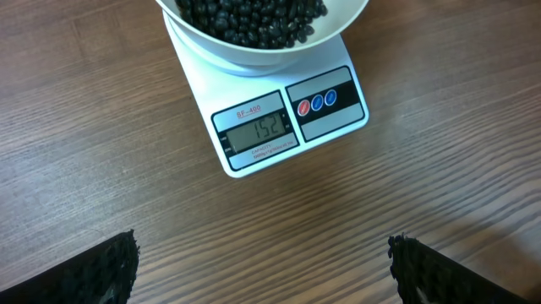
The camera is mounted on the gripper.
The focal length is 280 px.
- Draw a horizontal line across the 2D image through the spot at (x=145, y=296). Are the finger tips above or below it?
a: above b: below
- a
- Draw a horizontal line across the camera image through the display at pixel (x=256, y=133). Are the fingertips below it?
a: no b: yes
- b
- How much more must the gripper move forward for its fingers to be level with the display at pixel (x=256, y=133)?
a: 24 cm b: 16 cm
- b
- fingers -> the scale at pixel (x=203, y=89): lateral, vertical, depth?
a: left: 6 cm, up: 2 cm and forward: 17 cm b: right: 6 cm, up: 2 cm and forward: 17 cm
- a
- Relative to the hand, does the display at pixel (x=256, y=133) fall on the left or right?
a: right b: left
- b
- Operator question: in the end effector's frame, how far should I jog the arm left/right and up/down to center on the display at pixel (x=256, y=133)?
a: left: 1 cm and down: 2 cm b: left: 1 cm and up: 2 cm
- a
